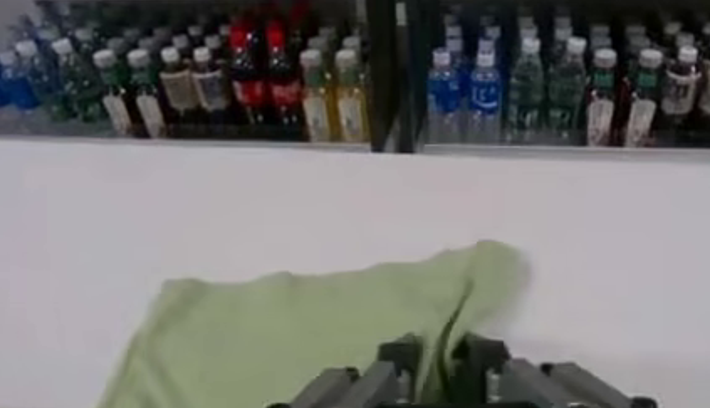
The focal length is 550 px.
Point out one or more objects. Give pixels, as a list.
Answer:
- cloth (291, 356)

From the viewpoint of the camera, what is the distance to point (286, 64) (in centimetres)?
108.2

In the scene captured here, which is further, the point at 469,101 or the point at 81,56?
the point at 81,56

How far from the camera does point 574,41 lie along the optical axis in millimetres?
937

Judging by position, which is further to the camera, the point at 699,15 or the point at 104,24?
the point at 104,24

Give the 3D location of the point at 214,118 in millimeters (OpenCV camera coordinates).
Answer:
(-290, -177, 1212)

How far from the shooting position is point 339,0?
1205mm

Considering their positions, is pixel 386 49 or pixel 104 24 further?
pixel 104 24

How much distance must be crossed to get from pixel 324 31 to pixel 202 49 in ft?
0.81

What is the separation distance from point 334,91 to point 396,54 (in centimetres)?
16.4

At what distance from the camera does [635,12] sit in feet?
3.35

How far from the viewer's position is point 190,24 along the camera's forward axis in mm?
1239

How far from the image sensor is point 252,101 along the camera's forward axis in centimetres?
114.4

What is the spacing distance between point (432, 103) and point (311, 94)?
23.3 cm

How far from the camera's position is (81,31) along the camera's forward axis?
1.23m

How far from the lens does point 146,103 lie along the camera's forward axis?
1201 millimetres

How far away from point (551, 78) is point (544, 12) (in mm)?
160

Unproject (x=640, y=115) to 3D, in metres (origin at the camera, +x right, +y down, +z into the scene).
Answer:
(0.523, -0.164, 0.954)
